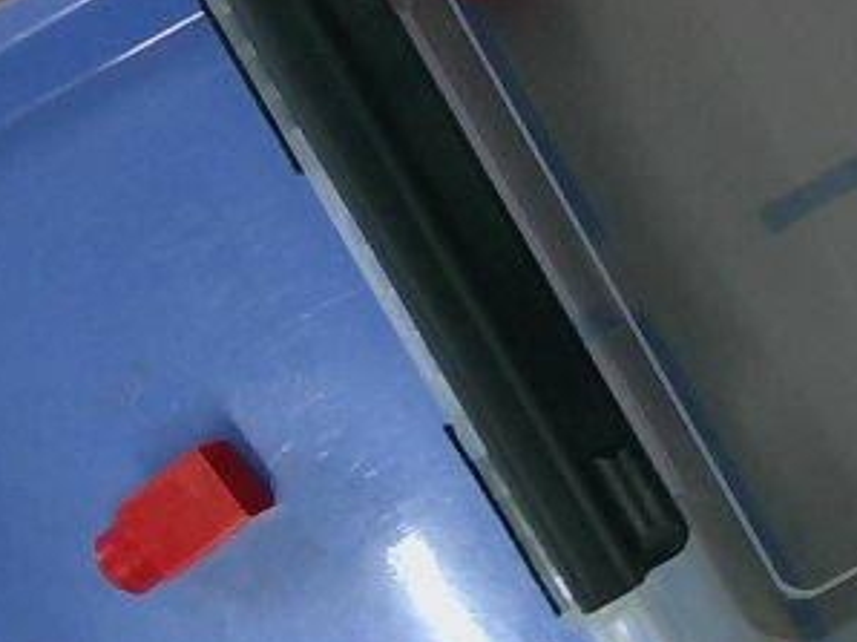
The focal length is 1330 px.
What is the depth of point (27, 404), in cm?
48.4
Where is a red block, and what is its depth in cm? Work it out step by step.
Location: (208, 493)
Opposite edges: (105, 571), (248, 464)
Size in pixels = √((248 - 105)² + (571 - 464)²) = 179 px
True size ≈ 6.1 cm
Depth = focal length · true size / size in pixels = 1330 · 6.1 / 179 = 45.3 cm
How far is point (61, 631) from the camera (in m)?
0.493
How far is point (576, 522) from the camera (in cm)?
30.5
